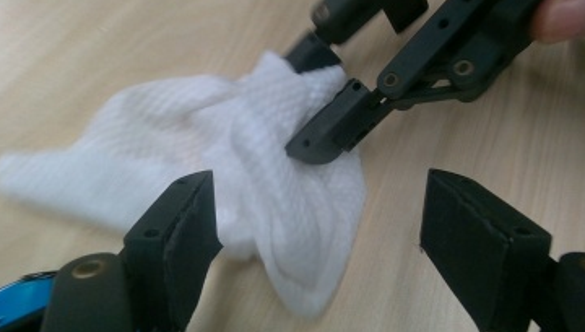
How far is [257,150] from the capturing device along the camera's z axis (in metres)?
0.124

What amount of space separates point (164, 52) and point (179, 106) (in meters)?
0.044

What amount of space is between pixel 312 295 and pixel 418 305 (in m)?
0.044

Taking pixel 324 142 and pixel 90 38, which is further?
pixel 90 38

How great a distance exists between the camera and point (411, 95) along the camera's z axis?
0.121 metres

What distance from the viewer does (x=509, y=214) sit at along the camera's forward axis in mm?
69

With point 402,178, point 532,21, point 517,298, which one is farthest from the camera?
point 402,178

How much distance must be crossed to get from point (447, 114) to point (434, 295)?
0.093 metres

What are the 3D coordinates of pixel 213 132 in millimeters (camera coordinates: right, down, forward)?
(-32, -13, 143)

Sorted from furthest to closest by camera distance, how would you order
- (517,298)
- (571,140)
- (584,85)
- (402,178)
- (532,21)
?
1. (584,85)
2. (571,140)
3. (402,178)
4. (532,21)
5. (517,298)

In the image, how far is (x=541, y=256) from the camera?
0.061 metres

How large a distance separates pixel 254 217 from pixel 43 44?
0.134 m

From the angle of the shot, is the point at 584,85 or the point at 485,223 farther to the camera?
the point at 584,85

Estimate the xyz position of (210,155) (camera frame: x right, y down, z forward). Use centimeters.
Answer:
(-3.2, -0.4, 13.6)

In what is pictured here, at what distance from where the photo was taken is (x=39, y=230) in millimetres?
127

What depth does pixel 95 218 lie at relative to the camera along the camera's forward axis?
13.1cm

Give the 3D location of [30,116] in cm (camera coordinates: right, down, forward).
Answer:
(-11.0, -2.1, 14.5)

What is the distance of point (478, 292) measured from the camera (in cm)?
6.9

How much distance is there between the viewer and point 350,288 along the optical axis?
138mm

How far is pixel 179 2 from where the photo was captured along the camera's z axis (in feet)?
0.613

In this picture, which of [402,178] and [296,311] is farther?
[402,178]

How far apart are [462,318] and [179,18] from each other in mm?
191
